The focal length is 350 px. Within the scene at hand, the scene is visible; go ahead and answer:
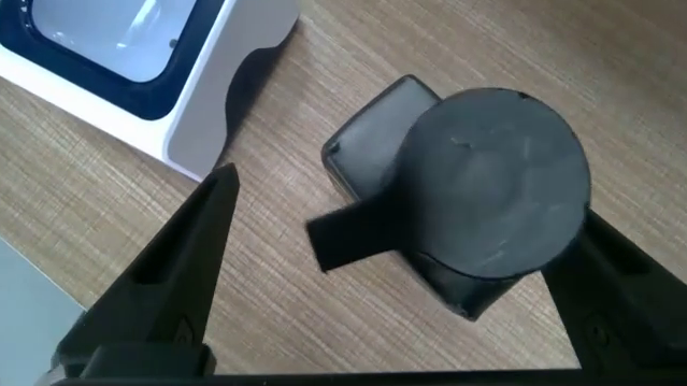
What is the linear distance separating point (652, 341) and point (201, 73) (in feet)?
0.508

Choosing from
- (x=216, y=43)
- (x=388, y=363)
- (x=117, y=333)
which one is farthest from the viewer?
(x=388, y=363)

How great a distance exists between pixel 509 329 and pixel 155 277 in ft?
0.581

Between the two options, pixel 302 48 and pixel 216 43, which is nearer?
pixel 216 43

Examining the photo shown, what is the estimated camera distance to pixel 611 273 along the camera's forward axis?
7.5 centimetres

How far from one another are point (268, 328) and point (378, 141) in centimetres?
13.6

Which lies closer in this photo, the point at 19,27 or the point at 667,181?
the point at 19,27

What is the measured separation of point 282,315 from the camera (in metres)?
0.191

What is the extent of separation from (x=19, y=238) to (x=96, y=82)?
0.403 ft

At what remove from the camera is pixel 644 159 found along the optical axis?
196 millimetres

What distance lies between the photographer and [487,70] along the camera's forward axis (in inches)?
8.01

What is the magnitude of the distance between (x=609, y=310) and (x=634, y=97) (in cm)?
18.4

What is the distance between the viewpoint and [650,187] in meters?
0.194

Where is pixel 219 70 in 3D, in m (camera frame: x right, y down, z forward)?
(-0.052, -0.051, 0.147)

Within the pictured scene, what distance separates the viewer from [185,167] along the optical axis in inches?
6.36

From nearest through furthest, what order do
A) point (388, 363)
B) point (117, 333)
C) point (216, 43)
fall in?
point (117, 333)
point (216, 43)
point (388, 363)

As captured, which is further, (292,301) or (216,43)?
(292,301)

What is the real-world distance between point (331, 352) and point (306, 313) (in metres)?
0.024

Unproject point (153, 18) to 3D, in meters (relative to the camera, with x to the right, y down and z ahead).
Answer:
(-0.081, -0.075, 0.149)

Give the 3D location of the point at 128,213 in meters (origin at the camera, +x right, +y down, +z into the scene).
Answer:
(-0.122, 0.012, 0.199)

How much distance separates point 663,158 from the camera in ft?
0.642

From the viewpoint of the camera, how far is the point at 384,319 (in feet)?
0.620

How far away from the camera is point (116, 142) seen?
0.667 feet
